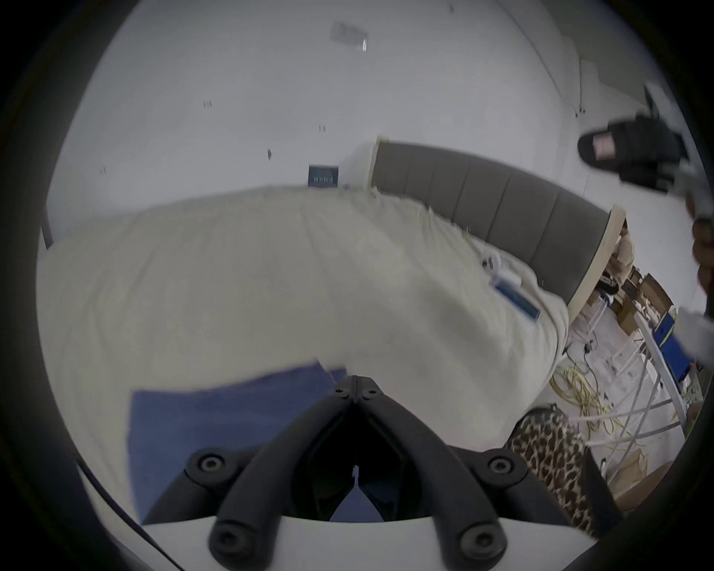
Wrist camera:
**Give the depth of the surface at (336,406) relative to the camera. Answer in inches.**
3.1

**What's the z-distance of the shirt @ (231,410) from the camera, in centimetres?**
16.2

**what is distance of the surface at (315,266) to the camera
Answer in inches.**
15.4

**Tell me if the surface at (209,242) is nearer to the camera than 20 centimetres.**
No.

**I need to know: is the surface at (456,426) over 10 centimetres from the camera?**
Yes.

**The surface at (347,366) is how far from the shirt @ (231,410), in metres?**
0.141

